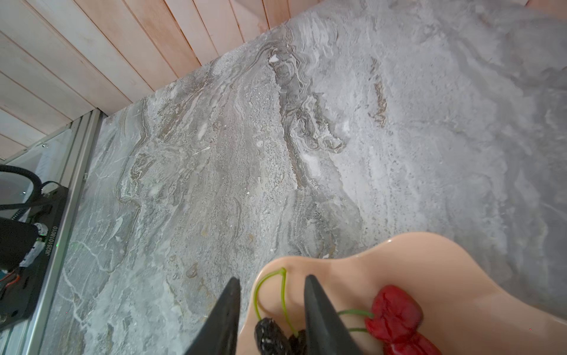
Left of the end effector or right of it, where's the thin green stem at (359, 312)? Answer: right
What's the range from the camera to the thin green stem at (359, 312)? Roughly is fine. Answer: 5 inches
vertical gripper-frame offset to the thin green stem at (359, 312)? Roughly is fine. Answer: down 2 inches
